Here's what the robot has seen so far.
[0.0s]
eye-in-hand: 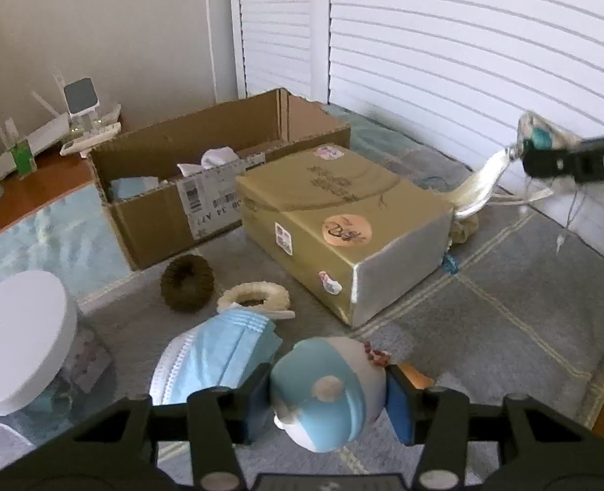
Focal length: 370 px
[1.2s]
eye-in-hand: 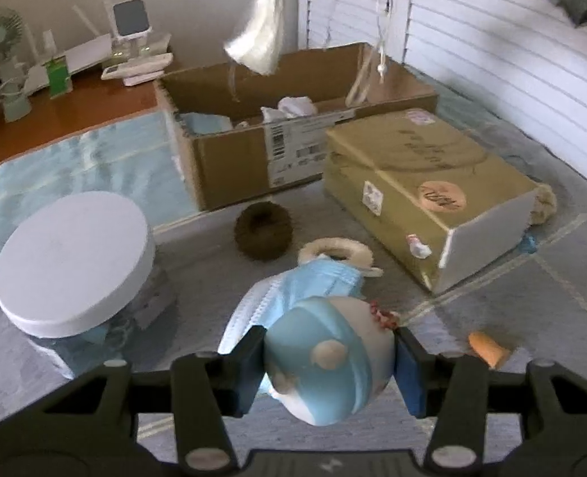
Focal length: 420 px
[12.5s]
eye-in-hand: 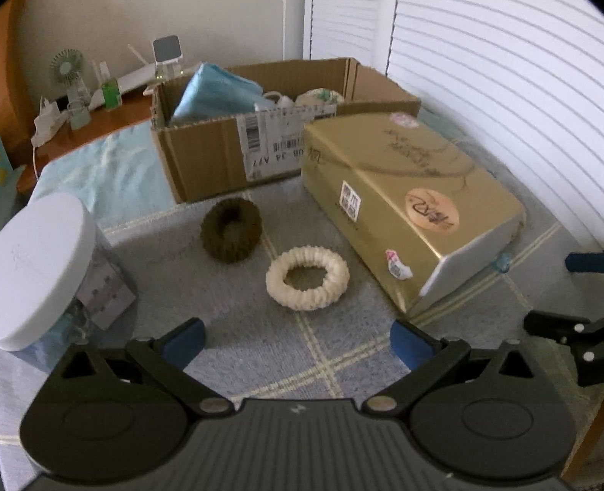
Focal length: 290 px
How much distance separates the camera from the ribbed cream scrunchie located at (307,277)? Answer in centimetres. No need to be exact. Approximately 17 centimeters.
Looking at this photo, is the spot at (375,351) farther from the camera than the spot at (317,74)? No.
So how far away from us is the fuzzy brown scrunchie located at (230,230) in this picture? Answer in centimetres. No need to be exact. Approximately 19 centimeters.
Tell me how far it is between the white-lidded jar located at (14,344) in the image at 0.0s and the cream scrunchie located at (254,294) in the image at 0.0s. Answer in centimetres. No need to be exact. Approximately 16 centimeters.
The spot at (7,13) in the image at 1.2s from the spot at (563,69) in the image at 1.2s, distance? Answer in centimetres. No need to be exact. Approximately 84 centimeters.
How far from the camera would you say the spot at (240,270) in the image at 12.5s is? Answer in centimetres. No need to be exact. Approximately 18 centimeters.
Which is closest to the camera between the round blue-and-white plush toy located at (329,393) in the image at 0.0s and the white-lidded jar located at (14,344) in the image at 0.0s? The round blue-and-white plush toy.
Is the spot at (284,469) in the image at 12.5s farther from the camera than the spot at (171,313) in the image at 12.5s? No.
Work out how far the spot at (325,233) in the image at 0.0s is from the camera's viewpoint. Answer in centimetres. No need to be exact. Approximately 22 centimeters.
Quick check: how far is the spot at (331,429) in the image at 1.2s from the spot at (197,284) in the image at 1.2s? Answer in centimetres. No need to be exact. Approximately 13 centimeters.
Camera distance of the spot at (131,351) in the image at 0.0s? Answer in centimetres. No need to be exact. Approximately 23 centimeters.
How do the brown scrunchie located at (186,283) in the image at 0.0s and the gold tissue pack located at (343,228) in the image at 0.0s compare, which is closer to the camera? The gold tissue pack.
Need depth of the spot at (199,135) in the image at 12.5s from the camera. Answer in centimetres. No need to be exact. Approximately 17 centimeters.
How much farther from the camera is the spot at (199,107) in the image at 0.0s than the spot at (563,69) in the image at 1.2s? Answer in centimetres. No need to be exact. 63 centimeters.
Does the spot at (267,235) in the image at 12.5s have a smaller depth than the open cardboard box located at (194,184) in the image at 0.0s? Yes.
